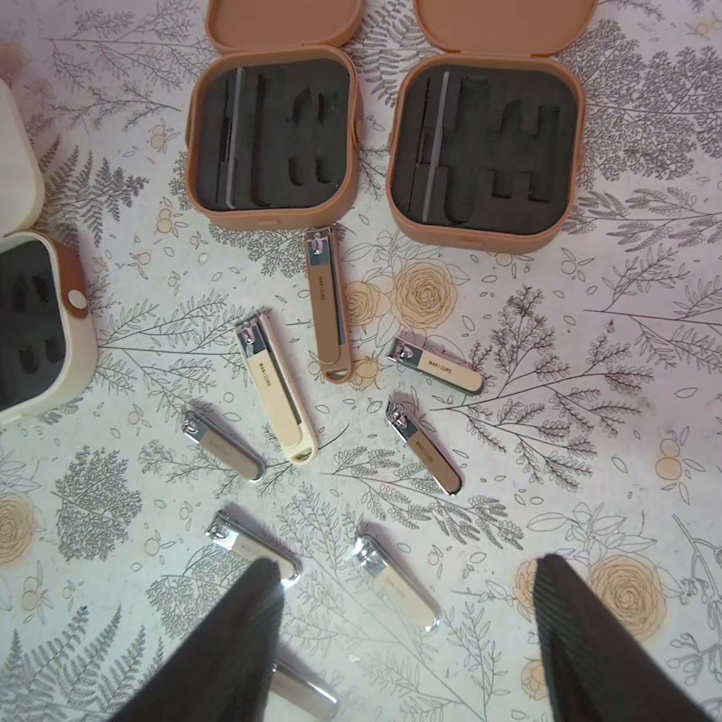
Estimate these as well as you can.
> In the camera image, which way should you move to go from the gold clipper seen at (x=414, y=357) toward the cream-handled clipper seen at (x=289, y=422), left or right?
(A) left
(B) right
A
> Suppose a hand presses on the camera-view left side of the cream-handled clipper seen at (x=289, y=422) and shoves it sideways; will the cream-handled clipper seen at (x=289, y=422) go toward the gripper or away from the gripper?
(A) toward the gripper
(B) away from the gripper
A
